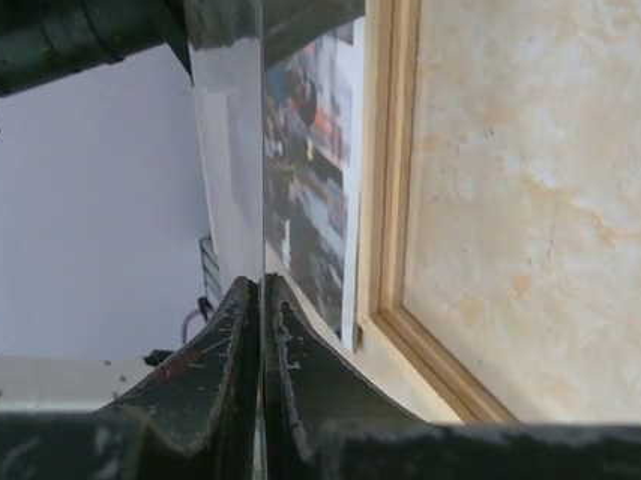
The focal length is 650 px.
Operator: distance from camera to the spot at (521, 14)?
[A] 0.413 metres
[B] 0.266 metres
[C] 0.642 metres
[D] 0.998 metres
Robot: [B] 0.266 metres
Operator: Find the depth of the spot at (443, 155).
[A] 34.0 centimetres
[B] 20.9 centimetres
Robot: [A] 34.0 centimetres
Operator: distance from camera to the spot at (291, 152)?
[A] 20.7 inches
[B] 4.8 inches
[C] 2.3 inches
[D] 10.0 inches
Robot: [A] 20.7 inches
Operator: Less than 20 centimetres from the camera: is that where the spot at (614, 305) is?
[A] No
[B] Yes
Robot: [A] No
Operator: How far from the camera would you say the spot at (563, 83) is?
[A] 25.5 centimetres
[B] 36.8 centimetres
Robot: [A] 25.5 centimetres
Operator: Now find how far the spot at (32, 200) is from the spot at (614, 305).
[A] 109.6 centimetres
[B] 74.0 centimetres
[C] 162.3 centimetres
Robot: [B] 74.0 centimetres
